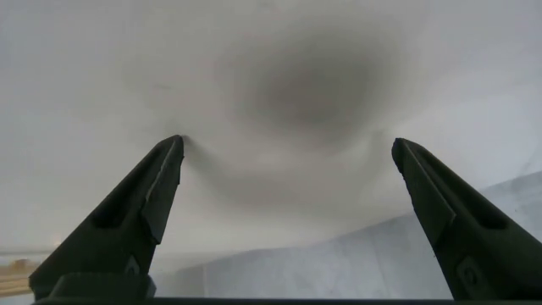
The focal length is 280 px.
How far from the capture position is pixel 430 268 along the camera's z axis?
0.553m

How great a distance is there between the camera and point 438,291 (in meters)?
0.547

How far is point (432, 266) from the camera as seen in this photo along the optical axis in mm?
553
